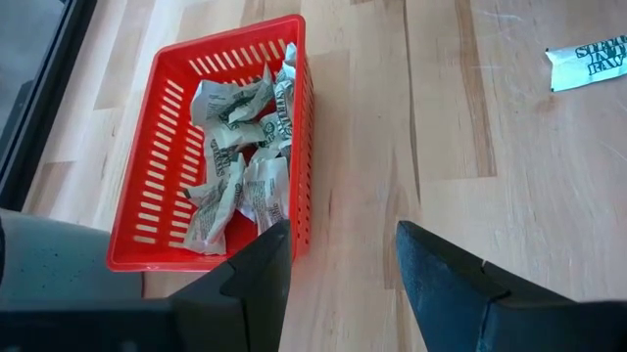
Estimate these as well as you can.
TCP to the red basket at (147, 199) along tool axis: 86mm
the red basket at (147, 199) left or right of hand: left
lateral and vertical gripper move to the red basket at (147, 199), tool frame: 117mm to the left; 25mm down
